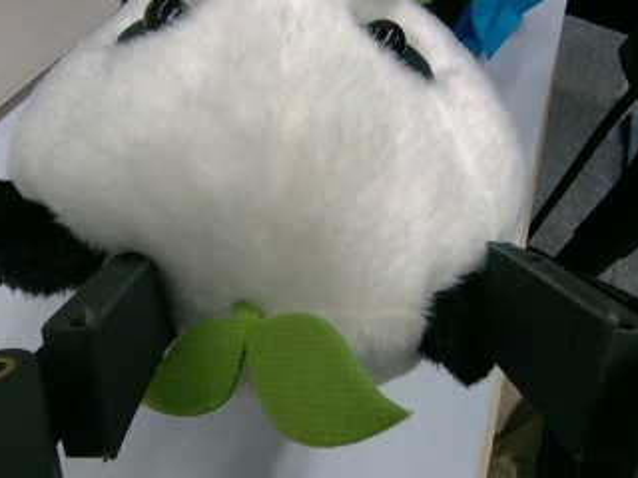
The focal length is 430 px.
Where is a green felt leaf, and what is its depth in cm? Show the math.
Pixel: (327, 407)
Endpoints: (257, 323), (358, 438)
Size in the image = √((358 - 257)² + (438 - 323)²) = 153 px
Physical size ≈ 2.8 cm
Depth = focal length × physical size / size in the image = 430 × 2.8 / 153 = 7.9 cm
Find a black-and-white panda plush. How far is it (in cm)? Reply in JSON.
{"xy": [266, 142], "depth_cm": 7.7}
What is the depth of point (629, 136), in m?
1.290
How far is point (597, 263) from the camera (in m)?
0.502
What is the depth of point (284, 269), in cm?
8.4
